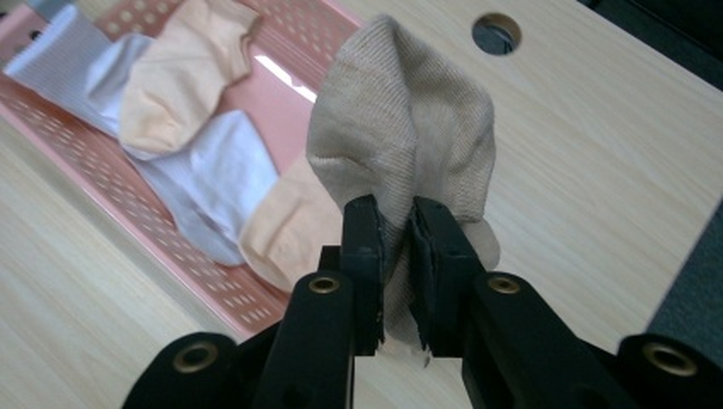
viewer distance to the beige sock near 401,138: 102 millimetres
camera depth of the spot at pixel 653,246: 318 millimetres
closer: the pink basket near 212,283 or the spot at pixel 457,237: the spot at pixel 457,237
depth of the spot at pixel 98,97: 311 millimetres
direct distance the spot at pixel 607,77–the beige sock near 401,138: 354 millimetres
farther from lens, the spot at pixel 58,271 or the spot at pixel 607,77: the spot at pixel 607,77
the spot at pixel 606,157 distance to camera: 335 millimetres
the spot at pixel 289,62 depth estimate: 344 millimetres
